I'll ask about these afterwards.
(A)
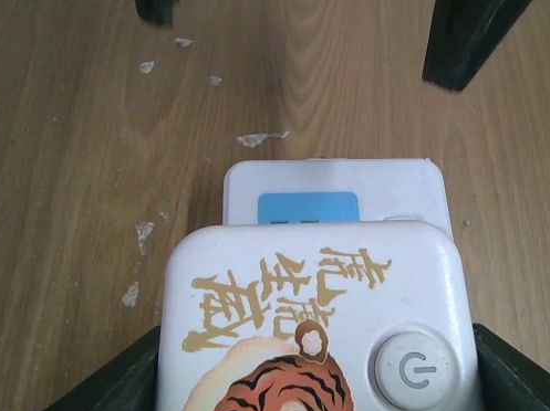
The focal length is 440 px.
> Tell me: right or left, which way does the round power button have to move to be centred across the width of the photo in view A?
left
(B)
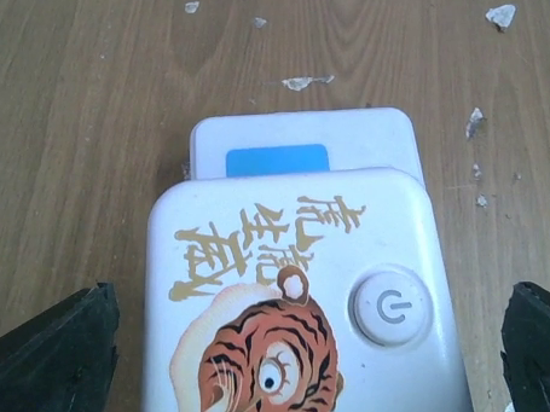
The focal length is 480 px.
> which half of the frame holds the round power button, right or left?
right
